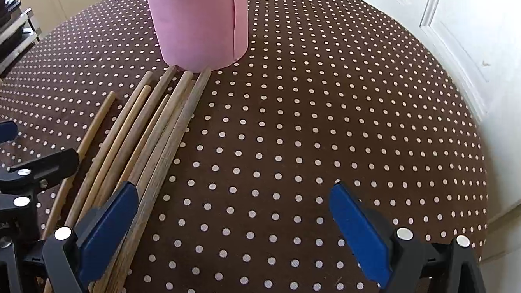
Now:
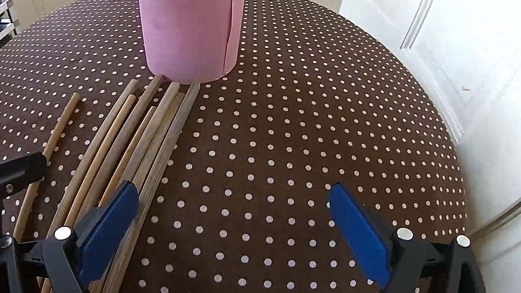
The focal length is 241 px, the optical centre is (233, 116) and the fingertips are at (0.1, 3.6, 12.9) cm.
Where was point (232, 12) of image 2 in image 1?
[234, 1]
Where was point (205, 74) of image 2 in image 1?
[214, 62]
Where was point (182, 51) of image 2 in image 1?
[191, 42]
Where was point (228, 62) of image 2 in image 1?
[238, 49]
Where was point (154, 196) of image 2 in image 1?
[165, 177]
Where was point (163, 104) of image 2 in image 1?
[176, 92]
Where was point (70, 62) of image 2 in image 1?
[91, 61]
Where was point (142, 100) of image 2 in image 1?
[156, 90]
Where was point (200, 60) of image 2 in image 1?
[209, 49]
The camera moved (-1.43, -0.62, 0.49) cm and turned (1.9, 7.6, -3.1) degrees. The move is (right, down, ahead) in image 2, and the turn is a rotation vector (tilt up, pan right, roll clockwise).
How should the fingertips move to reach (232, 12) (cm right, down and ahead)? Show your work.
Same point in image 1: (234, 1)
Lens distortion: small
With the camera's turn undone = (234, 1) rotated by (-1.9, -7.6, 3.1) degrees = (208, 9)
Shift in x = 208 − 232 = -24 px
Pixels from centre = 208 − 233 = -25 px
Depth = (focal length × move right − pixels from centre × move ahead) / shift = (241 × (-1.43) − (-25) × 0.49) / (-24) = (-344.63 − (-12.25)) / (-24) = -332.38 / (-24) = 13.8 cm
Right of the camera ≈ -0.1 cm
Down from the camera ≈ -6.5 cm
Offset = (right, down, depth) − fingertips = (-0.1, -6.5, 13.8) − (0.1, 3.6, 12.9) = (-0.2, -10.1, 0.9) cm
Between the fingers? no
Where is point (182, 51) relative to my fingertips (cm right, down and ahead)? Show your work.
Same point in image 1: (191, 42)
Lens distortion: small
With the camera's turn undone = (191, 42) rotated by (-1.9, -7.6, 3.1) degrees = (162, 45)
Shift in x = 162 − 182 = -20 px
Pixels from centre = 162 − 233 = -71 px
Depth = (focal length × move right − pixels from centre × move ahead) / shift = (241 × (-1.43) − (-71) × 0.49) / (-20) = (-344.63 − (-34.79)) / (-20) = -309.84 / (-20) = 15.5 cm
Right of the camera ≈ -3.4 cm
Down from the camera ≈ -4.4 cm
Offset = (right, down, depth) − fingertips = (-3.4, -4.4, 15.5) − (0.1, 3.6, 12.9) = (-3.5, -8.0, 2.6) cm
Between the fingers? no
